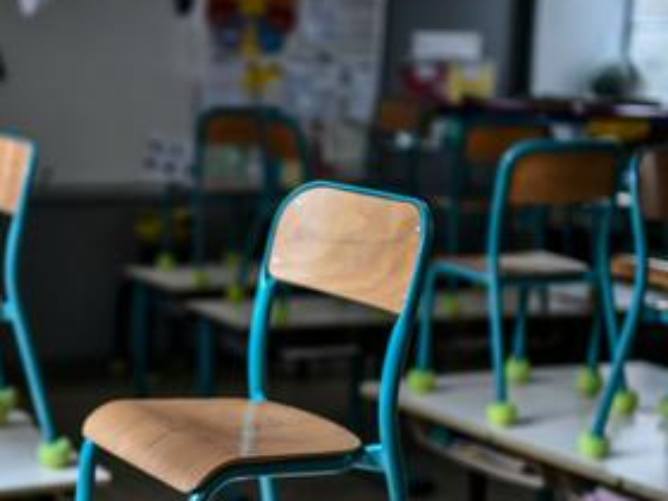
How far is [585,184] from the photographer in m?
3.50

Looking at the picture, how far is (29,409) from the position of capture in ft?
16.2

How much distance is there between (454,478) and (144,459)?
260 centimetres

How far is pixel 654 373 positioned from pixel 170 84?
2.66 meters

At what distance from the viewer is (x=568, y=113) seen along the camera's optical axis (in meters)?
5.43

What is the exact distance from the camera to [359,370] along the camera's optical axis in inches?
164

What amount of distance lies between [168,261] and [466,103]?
1502 mm

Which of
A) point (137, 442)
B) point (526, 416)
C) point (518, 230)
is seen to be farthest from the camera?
point (518, 230)

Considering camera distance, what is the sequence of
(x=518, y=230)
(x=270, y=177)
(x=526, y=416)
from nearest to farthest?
(x=526, y=416) → (x=270, y=177) → (x=518, y=230)

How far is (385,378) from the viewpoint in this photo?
1.89 meters

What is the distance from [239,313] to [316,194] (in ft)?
6.66

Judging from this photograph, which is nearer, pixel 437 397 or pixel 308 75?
pixel 437 397

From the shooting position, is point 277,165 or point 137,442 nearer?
point 137,442

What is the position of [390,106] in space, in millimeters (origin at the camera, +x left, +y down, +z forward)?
(-230, -603, 5830)

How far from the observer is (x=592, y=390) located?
3494 millimetres

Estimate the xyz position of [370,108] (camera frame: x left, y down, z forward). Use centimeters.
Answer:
(-16, -64, 632)

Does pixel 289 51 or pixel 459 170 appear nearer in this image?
pixel 459 170

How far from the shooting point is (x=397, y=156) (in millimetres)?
5988

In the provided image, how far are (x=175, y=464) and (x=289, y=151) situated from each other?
3.49m

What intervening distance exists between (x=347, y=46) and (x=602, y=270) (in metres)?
3.07

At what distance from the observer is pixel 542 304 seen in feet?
14.5

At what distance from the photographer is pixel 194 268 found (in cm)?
485

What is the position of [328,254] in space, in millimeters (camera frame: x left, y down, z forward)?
(10, 5, 2059)
